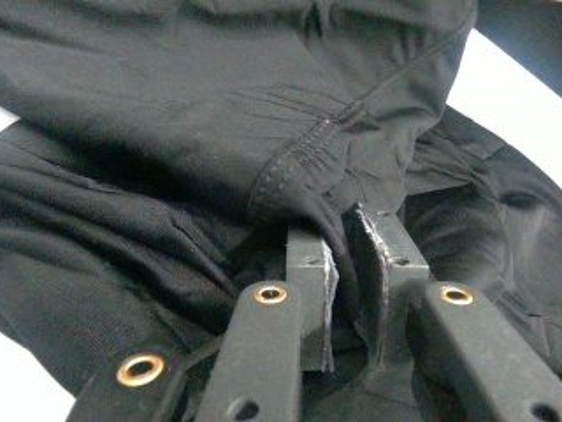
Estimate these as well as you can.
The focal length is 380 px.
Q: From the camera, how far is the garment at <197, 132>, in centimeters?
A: 10.0
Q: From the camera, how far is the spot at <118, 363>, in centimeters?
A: 5.5
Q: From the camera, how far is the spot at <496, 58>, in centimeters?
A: 31.1
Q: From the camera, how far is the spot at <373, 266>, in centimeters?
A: 8.2
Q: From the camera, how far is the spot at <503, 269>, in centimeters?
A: 13.8
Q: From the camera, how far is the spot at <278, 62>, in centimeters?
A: 16.1
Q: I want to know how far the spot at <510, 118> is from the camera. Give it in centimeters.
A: 25.7
